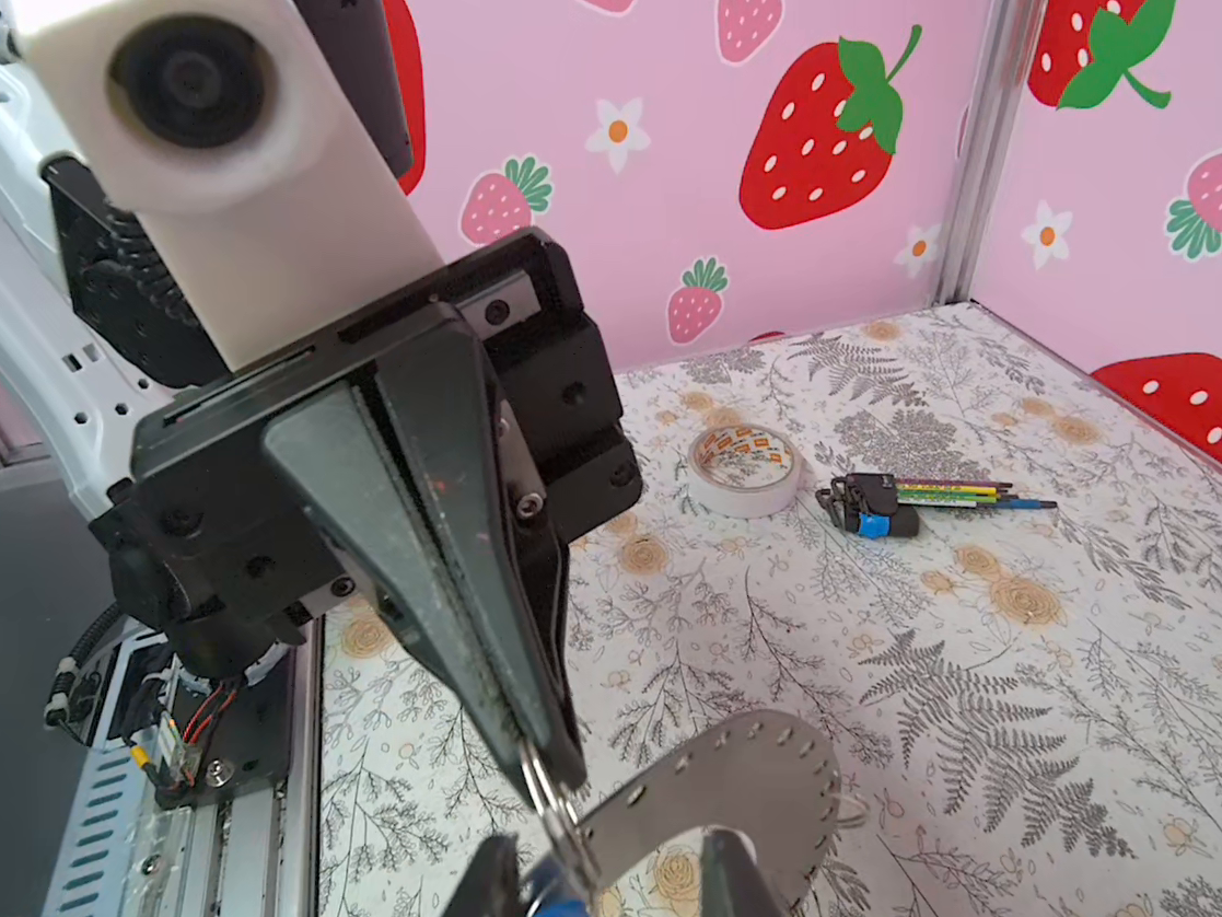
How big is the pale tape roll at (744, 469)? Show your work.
Physical size ~ 9.2 cm
Edge pixels: (690, 462), (802, 479)
Size in pixels = sqrt((802 - 690)**2 + (479 - 462)**2) = 113 px
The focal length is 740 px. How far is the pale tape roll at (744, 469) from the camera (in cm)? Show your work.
Distance = focal length * physical size / size in pixels = 740 * 9.2 / 113 = 60.2 cm
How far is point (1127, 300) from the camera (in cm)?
68.7
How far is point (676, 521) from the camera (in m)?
0.581
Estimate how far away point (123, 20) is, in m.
0.098
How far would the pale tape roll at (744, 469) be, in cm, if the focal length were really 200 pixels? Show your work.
Distance = focal length * physical size / size in pixels = 200 * 9.2 / 113 = 16.3 cm
